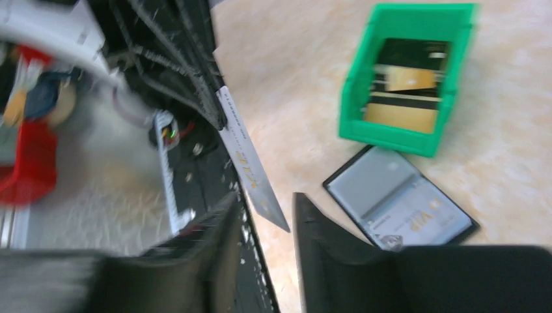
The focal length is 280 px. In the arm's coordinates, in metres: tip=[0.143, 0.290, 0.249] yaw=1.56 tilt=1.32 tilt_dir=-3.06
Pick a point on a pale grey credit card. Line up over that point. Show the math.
Pale grey credit card: pixel (244, 156)
Where the gripper would land: (336, 250)
Offset right in the picture ≈ -0.014 m
Offset up in the picture ≈ 0.025 m
Picture right, in the arm's axes = (cos(yaw), sin(yaw)) = (cos(1.56), sin(1.56)) = (0.011, 1.000)
Picture up, in the arm's axes = (-sin(yaw), cos(yaw)) = (-1.000, 0.011)
Move = offset right × picture right + offset up × picture up = -0.014 × (0.011, 1.000) + 0.025 × (-1.000, 0.011) = (-0.025, -0.014) m
Goal = tip + move = (0.143, 0.290) + (-0.025, -0.014) = (0.118, 0.276) m
Distance to move = √((-0.025)² + (-0.014)²) = 0.029 m
Lined up already (within 0.02 m)? 0.029 ≥ 0.02, so no
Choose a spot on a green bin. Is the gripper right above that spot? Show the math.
Green bin: pixel (407, 134)
Where the gripper would land: (336, 250)
Offset right in the picture ≈ 0.102 m
Offset up in the picture ≈ 0.121 m
Picture right, in the arm's axes = (cos(yaw), sin(yaw)) = (cos(1.56), sin(1.56)) = (0.011, 1.000)
Picture up, in the arm's axes = (-sin(yaw), cos(yaw)) = (-1.000, 0.011)
Move = offset right × picture right + offset up × picture up = 0.102 × (0.011, 1.000) + 0.121 × (-1.000, 0.011) = (-0.120, 0.103) m
Goal = tip + move = (0.143, 0.290) + (-0.120, 0.103) = (0.023, 0.393) m
Distance to move = √((-0.120)² + 0.103²) = 0.158 m
Lined up (within 0.02 m)? 0.158 ≥ 0.02, so no
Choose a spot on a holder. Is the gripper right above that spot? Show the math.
Holder: pixel (400, 205)
Where the gripper would land: (336, 250)
Offset right in the picture ≈ 0.083 m
Offset up in the picture ≈ 0.046 m
Picture right, in the arm's axes = (cos(yaw), sin(yaw)) = (cos(1.56), sin(1.56)) = (0.011, 1.000)
Picture up, in the arm's axes = (-sin(yaw), cos(yaw)) = (-1.000, 0.011)
Move = offset right × picture right + offset up × picture up = 0.083 × (0.011, 1.000) + 0.046 × (-1.000, 0.011) = (-0.045, 0.084) m
Goal = tip + move = (0.143, 0.290) + (-0.045, 0.084) = (0.098, 0.374) m
Distance to move = √((-0.045)² + 0.084²) = 0.095 m
Lined up (within 0.02 m)? 0.095 ≥ 0.02, so no
